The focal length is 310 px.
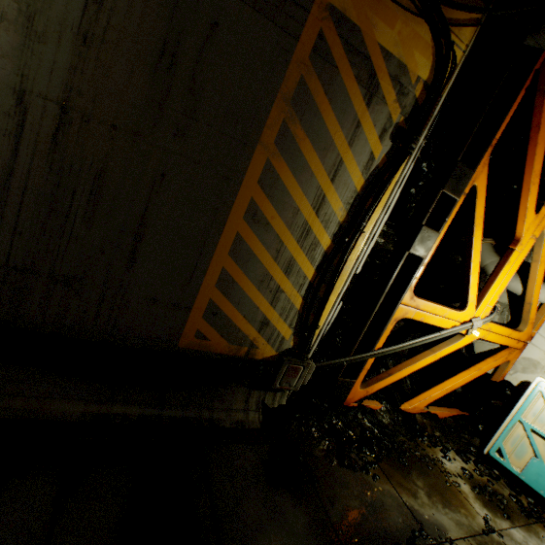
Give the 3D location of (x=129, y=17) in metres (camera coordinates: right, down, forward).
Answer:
(-1.29, -2.30, 2.68)

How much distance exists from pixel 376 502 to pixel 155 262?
14.7 feet

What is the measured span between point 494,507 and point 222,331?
18.4ft

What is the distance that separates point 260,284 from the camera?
4.30 metres

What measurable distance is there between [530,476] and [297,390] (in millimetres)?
5047

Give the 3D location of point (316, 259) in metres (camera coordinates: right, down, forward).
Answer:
(0.62, -0.19, 4.47)

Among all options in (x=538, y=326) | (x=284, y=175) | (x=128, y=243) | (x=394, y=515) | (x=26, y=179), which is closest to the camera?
(x=26, y=179)

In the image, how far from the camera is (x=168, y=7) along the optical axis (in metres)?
2.74

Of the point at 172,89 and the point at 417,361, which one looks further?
the point at 417,361

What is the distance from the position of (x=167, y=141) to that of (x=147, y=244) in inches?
45.8

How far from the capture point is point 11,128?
270cm

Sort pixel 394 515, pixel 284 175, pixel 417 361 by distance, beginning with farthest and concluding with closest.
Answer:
pixel 417 361 > pixel 394 515 > pixel 284 175

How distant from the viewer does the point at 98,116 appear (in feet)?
9.47

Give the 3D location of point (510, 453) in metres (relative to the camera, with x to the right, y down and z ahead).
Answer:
(4.78, 3.62, 6.55)

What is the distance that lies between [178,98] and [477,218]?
16.6 feet

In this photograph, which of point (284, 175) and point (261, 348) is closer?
point (284, 175)

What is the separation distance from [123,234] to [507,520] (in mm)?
7409

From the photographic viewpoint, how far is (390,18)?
3.48 metres

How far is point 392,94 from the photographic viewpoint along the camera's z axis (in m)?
3.87

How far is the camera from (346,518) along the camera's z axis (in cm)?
412

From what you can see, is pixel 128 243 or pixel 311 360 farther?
pixel 311 360

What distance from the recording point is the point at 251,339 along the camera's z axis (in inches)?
182

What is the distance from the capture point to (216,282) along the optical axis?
405 centimetres
